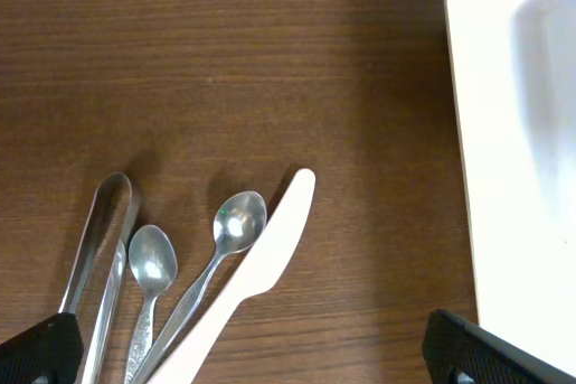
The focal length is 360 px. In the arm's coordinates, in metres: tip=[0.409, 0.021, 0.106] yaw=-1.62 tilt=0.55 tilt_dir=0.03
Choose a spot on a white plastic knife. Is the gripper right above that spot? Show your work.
White plastic knife: pixel (262, 267)
Where the gripper would land: (261, 280)
Gap right in the image ≈ 0.001 m
Gap up in the image ≈ 0.008 m
Image right, in the arm's axes = (cos(yaw), sin(yaw)) = (cos(-1.62), sin(-1.62)) = (-0.049, -0.999)
Image up, in the arm's axes = (-sin(yaw), cos(yaw)) = (0.999, -0.049)
Move = gap right × image right + gap up × image up = 0.001 × (-0.049, -0.999) + 0.008 × (0.999, -0.049) = (0.008, -0.001) m
New position = tip + move = (0.409, 0.021) + (0.008, -0.001) = (0.417, 0.020) m
Distance to move = √(0.008² + (-0.001)²) = 0.008 m
Lined up (within 0.02 m)? 0.008 < 0.02, so yes
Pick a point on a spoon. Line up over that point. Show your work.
Spoon: pixel (153, 259)
Where the gripper would land: (261, 280)
Gap right in the image ≈ -0.058 m
Gap up in the image ≈ 0.013 m
Image right, in the arm's axes = (cos(yaw), sin(yaw)) = (cos(-1.62), sin(-1.62)) = (-0.049, -0.999)
Image up, in the arm's axes = (-sin(yaw), cos(yaw)) = (0.999, -0.049)
Move = gap right × image right + gap up × image up = -0.058 × (-0.049, -0.999) + 0.013 × (0.999, -0.049) = (0.016, 0.057) m
New position = tip + move = (0.409, 0.021) + (0.016, 0.057) = (0.425, 0.078) m
Distance to move = √(0.016² + 0.057²) = 0.059 m
Already lined up (within 0.02 m)? 0.059 ≥ 0.02, so no
